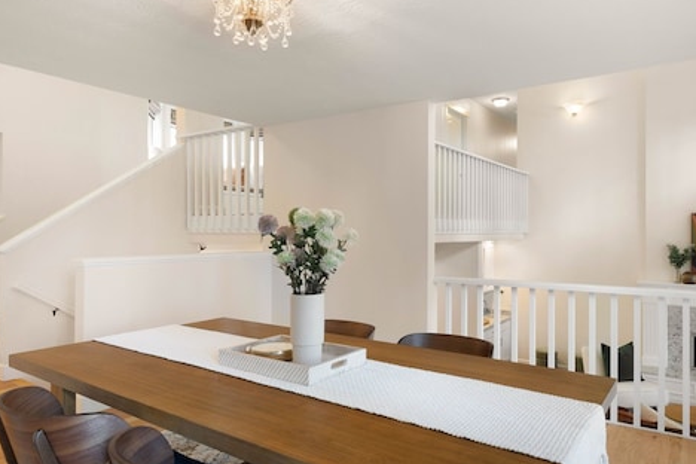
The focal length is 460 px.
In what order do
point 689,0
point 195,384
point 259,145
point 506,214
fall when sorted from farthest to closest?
point 506,214 > point 259,145 > point 689,0 > point 195,384

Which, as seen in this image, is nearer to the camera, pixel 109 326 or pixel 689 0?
pixel 689 0

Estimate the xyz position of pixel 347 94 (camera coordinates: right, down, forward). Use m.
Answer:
(0.01, -1.01, 3.46)

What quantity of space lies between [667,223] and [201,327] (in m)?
5.83

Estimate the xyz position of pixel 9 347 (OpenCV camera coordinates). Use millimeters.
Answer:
(-2794, 972, 4149)

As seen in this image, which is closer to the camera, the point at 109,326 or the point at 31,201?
the point at 109,326

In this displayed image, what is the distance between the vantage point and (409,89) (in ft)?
10.8

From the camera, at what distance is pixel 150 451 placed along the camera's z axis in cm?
117

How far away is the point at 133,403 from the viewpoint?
4.73ft

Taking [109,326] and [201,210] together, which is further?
[201,210]

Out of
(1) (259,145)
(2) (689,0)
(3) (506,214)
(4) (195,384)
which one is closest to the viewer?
(4) (195,384)

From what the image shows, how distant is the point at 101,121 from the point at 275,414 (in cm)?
598

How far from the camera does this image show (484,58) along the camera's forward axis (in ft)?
8.80

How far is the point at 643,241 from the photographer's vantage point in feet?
19.1

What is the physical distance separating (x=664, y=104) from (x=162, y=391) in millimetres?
6654

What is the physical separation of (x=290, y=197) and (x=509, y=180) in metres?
3.46

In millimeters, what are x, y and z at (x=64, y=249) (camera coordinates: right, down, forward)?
(-2533, 164, 4474)

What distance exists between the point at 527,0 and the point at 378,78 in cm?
123

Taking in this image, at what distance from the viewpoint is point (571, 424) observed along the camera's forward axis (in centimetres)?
111

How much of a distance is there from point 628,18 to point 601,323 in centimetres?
525

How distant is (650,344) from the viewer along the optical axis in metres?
5.40

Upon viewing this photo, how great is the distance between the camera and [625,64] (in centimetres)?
263

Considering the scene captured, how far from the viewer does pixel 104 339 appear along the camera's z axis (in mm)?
2229
